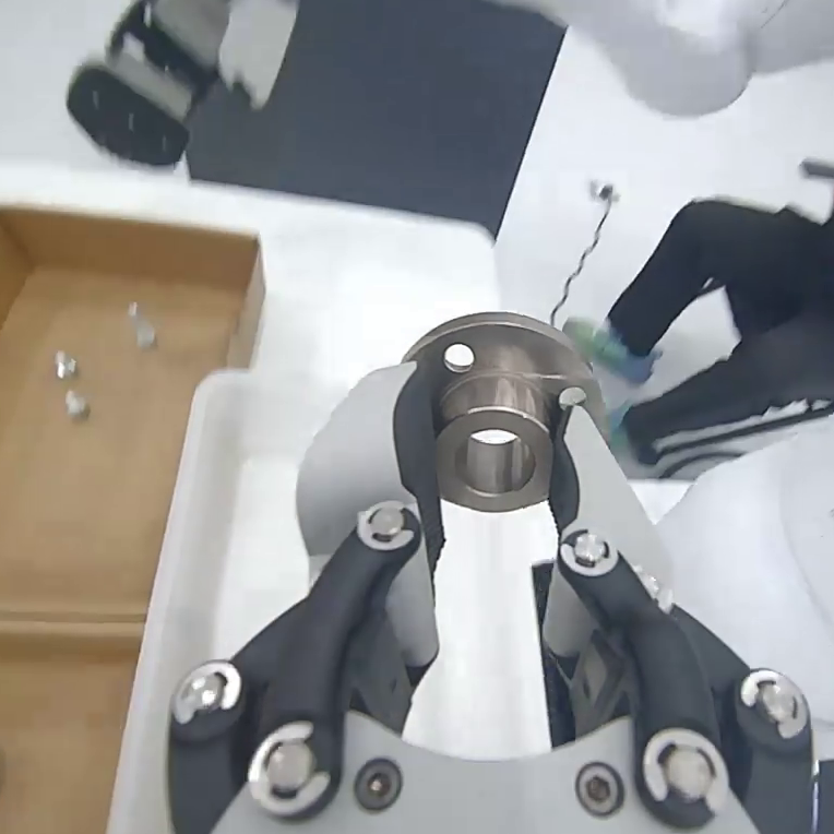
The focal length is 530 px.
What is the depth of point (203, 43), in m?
0.256
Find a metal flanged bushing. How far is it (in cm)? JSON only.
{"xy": [498, 372], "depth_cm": 12.8}
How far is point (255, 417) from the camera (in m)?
0.385
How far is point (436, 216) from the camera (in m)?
1.326
